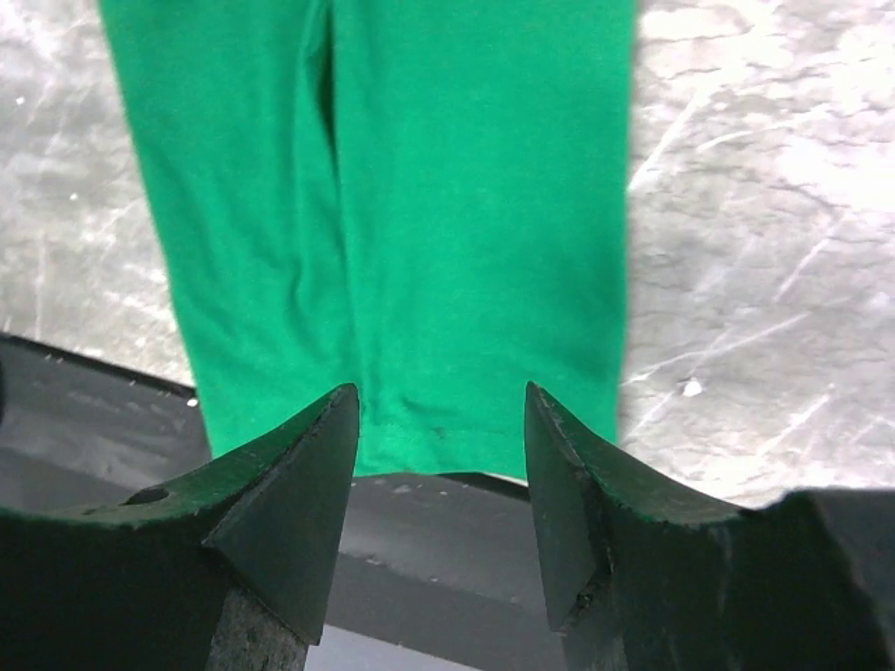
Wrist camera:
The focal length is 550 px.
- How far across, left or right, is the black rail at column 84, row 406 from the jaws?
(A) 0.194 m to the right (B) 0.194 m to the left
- B
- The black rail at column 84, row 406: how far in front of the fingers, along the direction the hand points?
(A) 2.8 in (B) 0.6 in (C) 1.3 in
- A
